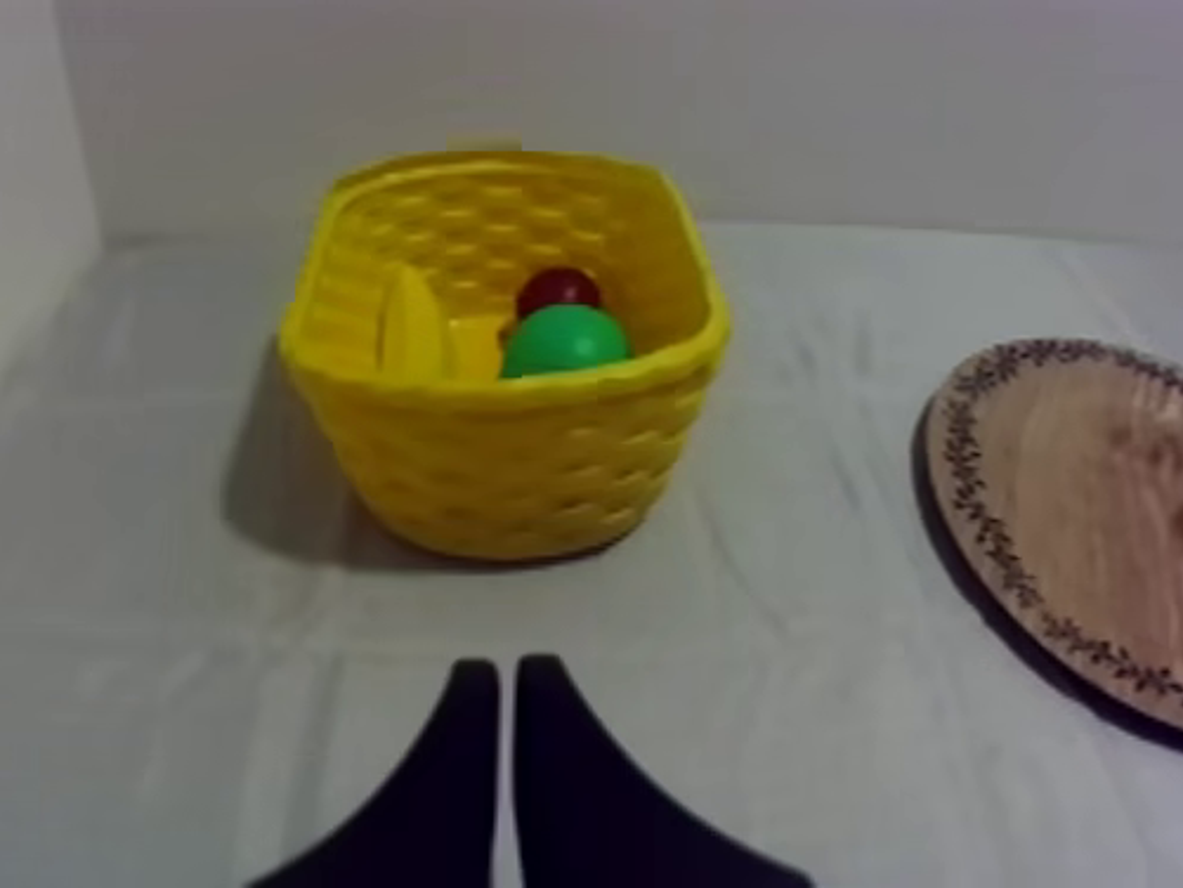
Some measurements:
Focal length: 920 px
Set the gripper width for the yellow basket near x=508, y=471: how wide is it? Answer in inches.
~6.7 in
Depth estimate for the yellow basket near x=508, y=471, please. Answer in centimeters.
~35.5 cm
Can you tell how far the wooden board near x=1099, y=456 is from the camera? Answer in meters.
~0.425 m
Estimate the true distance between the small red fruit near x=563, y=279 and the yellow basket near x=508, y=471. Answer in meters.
~0.190 m
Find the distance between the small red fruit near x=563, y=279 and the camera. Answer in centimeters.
~50.9 cm
